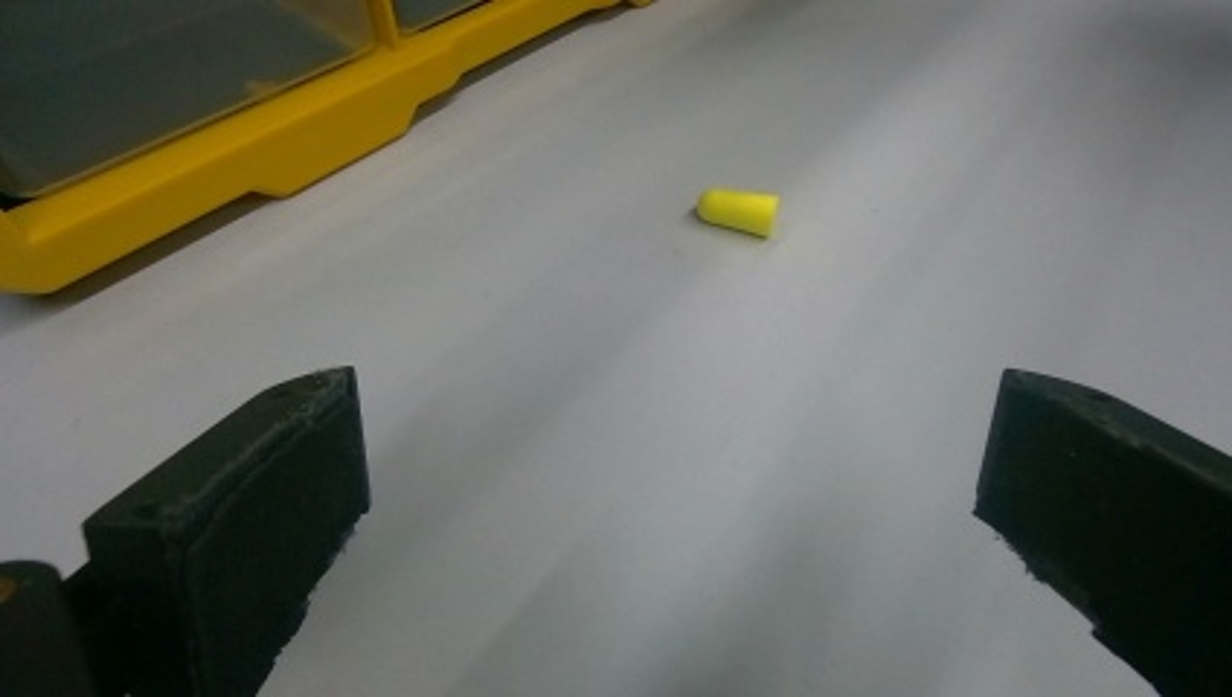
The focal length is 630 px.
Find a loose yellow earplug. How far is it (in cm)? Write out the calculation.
Position in the image: (739, 213)
Opposite edges: (695, 208), (776, 216)
Size in pixels = sqrt((776 - 695)^2 + (216 - 208)^2) = 81 px
True size: about 2.6 cm
Depth = focal length * true size / size in pixels = 630 * 2.6 / 81 = 20.2 cm
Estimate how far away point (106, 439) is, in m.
0.15
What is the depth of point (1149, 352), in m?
0.18
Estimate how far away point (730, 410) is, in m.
0.16
